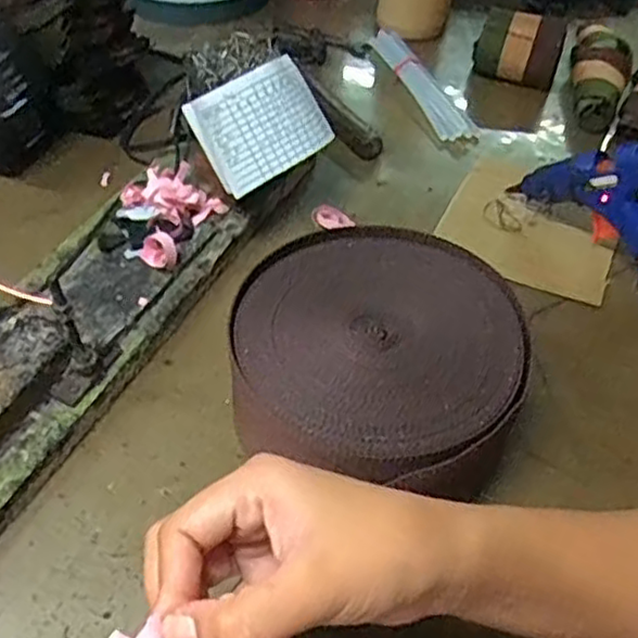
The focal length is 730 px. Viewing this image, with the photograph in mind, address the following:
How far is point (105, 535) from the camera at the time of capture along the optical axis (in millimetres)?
402

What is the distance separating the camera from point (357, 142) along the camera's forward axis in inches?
25.29

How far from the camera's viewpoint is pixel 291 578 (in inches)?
9.55

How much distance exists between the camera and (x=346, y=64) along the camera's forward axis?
2.522ft

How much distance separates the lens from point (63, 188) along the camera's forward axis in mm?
613

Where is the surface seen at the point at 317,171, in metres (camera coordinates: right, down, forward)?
(-0.001, -0.124, 0.619)

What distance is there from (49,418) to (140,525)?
0.085 m

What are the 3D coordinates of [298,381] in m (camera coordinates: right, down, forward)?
(-0.010, 0.032, 0.374)

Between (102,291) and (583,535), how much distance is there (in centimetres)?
34.4

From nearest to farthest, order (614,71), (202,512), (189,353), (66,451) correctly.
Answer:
(202,512)
(66,451)
(189,353)
(614,71)

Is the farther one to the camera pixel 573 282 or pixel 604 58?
pixel 604 58

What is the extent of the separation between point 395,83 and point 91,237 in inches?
14.27

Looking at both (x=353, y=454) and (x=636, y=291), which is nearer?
(x=353, y=454)

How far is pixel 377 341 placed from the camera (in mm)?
395

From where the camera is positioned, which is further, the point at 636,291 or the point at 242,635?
the point at 636,291

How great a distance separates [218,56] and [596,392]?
0.346m

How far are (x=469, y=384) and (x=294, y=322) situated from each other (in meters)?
0.100

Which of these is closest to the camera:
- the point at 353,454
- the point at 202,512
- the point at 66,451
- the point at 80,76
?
the point at 202,512

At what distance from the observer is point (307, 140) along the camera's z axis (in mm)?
530

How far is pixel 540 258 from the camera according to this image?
22.15 inches

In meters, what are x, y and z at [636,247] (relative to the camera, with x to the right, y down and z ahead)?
(0.239, -0.053, 0.549)

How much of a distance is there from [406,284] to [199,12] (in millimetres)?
514

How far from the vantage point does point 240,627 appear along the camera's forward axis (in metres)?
0.229
